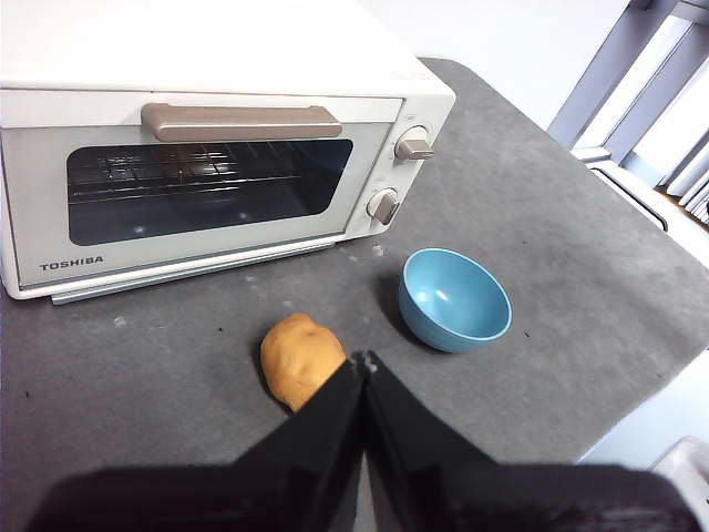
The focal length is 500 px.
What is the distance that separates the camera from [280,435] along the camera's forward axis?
0.088 meters

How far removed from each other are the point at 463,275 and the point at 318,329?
0.211 metres

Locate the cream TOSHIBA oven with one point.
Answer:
(201, 166)

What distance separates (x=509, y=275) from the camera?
66.6cm

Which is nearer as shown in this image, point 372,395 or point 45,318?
point 372,395

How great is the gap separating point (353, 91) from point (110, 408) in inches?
11.81

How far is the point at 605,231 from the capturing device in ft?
2.785

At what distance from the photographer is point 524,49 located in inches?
54.13

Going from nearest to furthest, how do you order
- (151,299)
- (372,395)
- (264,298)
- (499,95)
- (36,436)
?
(372,395), (36,436), (151,299), (264,298), (499,95)

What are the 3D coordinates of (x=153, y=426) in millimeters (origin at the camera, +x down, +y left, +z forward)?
(117, 153, 371)

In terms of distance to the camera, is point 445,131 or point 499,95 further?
point 499,95

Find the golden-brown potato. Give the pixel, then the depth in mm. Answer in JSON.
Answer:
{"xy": [300, 359], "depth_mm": 394}

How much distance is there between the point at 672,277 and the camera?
81.7 centimetres

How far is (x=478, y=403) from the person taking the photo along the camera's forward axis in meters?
0.495

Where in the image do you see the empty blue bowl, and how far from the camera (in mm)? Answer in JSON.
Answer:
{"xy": [454, 300], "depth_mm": 561}

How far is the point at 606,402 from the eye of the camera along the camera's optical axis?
560 millimetres

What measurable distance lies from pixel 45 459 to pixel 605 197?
0.938 m

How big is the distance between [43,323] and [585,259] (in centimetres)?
69.3

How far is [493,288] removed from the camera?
1.785ft

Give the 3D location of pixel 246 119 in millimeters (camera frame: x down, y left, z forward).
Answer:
(-98, 77, 334)
